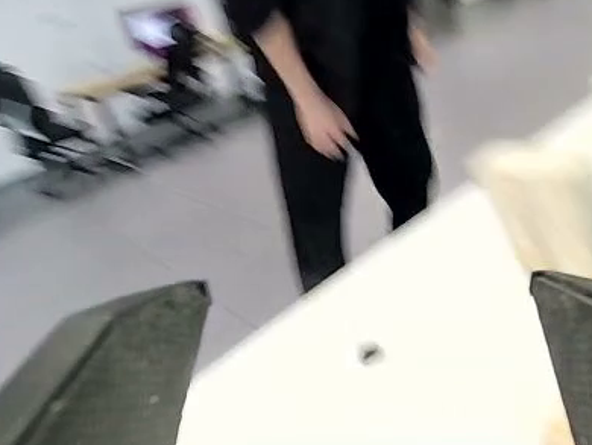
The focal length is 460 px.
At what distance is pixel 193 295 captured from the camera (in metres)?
0.097

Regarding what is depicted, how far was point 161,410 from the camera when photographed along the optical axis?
8.2 centimetres

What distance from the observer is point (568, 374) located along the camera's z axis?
77mm

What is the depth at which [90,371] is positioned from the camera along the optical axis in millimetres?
64

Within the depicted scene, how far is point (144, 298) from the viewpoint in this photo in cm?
8.0

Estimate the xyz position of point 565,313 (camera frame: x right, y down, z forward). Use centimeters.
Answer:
(4.9, 1.6, 7.7)

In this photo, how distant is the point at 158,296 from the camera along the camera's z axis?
0.084 meters

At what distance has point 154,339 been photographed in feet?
0.265

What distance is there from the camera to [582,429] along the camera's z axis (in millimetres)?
72

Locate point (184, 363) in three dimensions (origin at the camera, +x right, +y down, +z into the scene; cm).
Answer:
(-2.2, 2.8, 9.1)

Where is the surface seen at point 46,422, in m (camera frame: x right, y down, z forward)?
(-0.030, 0.024, 0.057)

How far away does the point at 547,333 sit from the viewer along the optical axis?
3.41 inches
